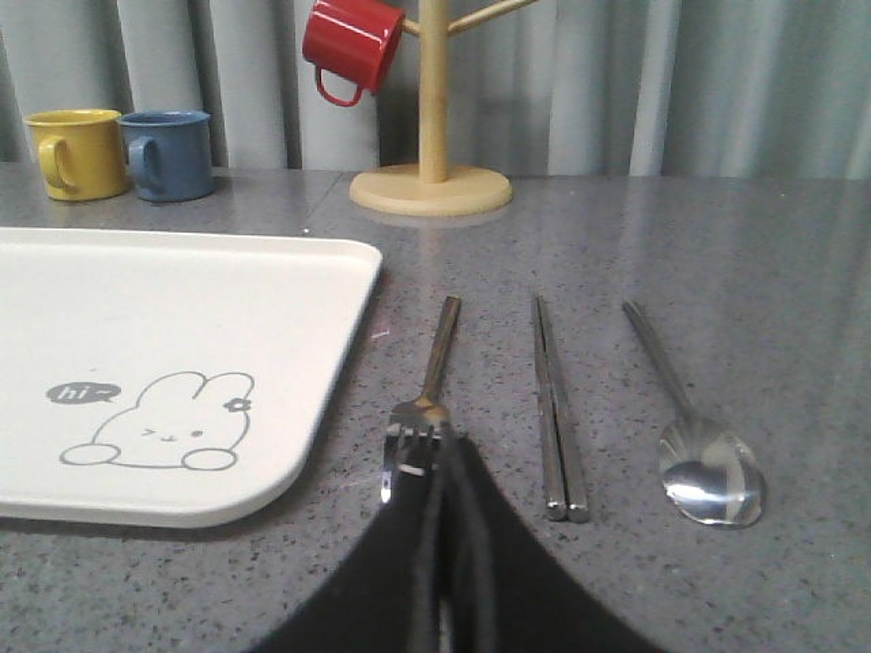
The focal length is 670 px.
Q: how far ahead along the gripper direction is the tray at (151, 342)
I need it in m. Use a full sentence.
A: The approach-axis offset between the TCP and the tray at (151, 342) is 0.217 m.
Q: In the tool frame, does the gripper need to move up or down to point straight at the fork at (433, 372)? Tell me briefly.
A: The gripper should go down.
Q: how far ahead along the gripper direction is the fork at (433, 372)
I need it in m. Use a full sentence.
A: The approach-axis offset between the TCP and the fork at (433, 372) is 0.188 m.
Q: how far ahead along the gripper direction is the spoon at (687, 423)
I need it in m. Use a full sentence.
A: The approach-axis offset between the TCP and the spoon at (687, 423) is 0.145 m.
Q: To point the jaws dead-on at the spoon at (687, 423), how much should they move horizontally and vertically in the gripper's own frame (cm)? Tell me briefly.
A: It's 10.1 cm right and 6.9 cm down.
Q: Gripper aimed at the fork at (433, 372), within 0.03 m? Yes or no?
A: no
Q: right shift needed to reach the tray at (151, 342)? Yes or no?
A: no
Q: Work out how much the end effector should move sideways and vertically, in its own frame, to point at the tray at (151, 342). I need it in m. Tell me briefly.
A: Go 0.147 m left and 0.064 m down.
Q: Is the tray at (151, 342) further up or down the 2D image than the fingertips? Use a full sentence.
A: The tray at (151, 342) is further up in the 2D image.
